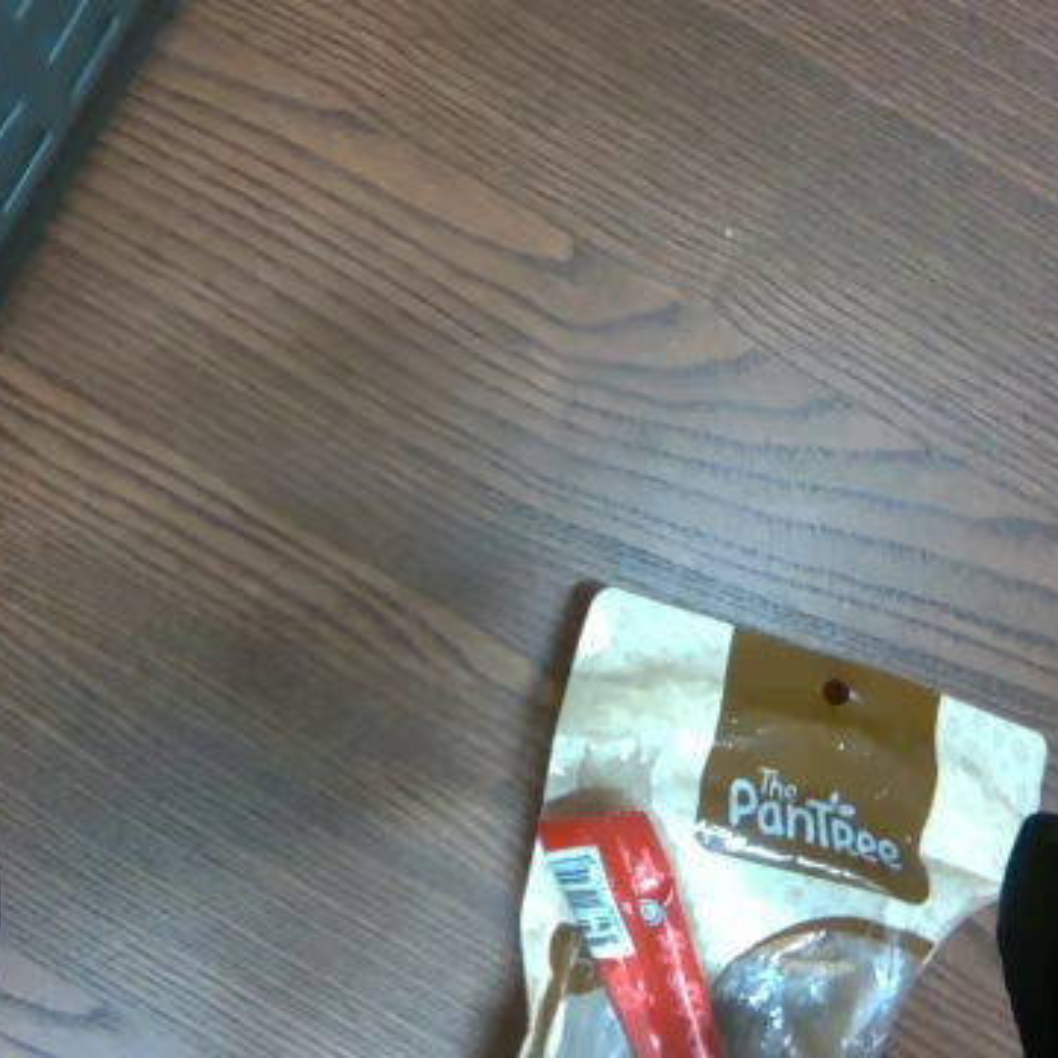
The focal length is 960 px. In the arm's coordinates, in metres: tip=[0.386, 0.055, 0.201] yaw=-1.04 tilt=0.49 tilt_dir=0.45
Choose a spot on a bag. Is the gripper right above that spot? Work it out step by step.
Bag: pixel (803, 794)
Going straight down, the gripper lands at: (449, 658)
Gap right in the image ≈ 0.107 m
Gap up in the image ≈ -0.039 m
Image right, in the arm's axes = (cos(yaw), sin(yaw)) = (cos(-1.04), sin(-1.04)) = (0.506, -0.862)
Image up, in the arm's axes = (-sin(yaw), cos(yaw)) = (0.862, 0.506)
Move = gap right × image right + gap up × image up = 0.107 × (0.506, -0.862) + (-0.039) × (0.862, 0.506) = (0.021, -0.112) m
New position = tip + move = (0.386, 0.055) + (0.021, -0.112) = (0.407, -0.057) m
Distance to move = √(0.021² + (-0.112)²) = 0.114 m
Lined up (within 0.02 m)? 0.114 ≥ 0.02, so no
